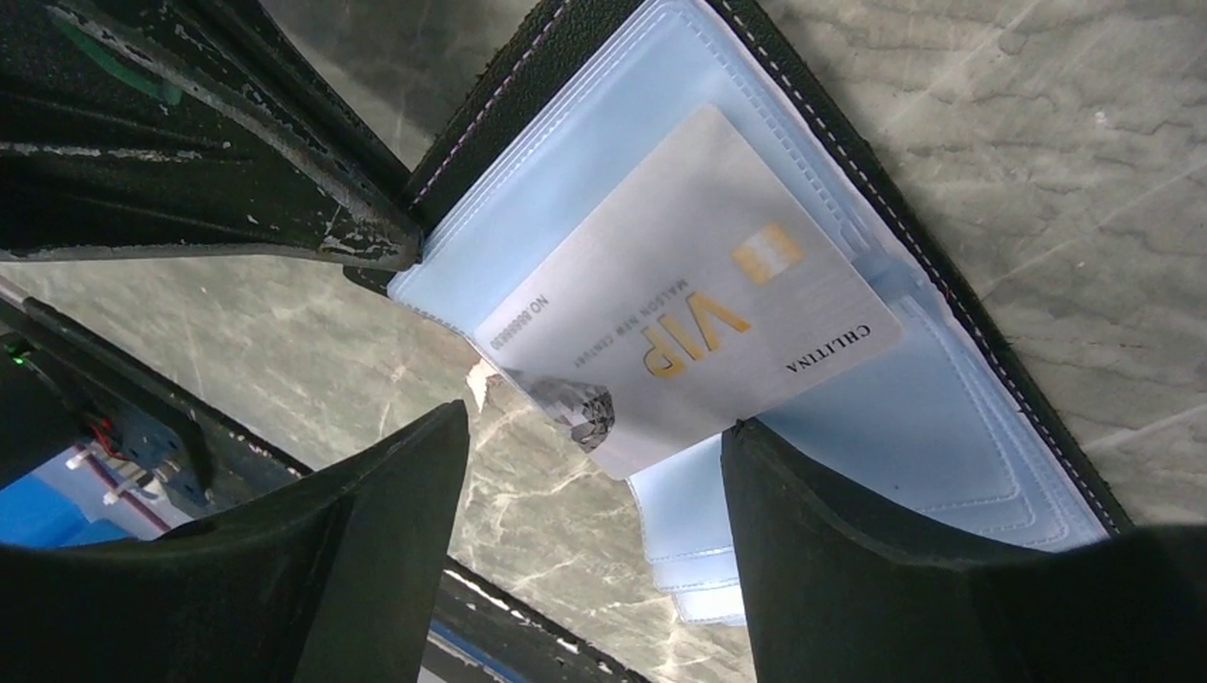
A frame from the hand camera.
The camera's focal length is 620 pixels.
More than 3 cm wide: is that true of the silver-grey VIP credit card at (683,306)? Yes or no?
Yes.
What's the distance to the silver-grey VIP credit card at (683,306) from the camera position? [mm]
127 mm.
